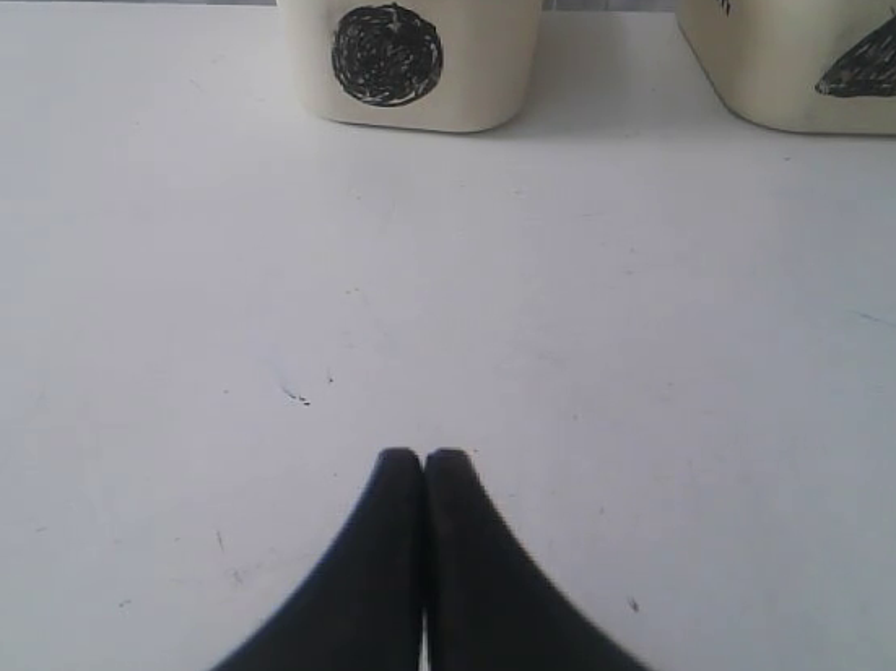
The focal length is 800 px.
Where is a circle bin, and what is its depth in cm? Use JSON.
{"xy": [412, 33], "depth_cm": 45.2}
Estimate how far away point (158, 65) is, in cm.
58.1
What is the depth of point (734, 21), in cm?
51.2
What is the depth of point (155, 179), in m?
0.46
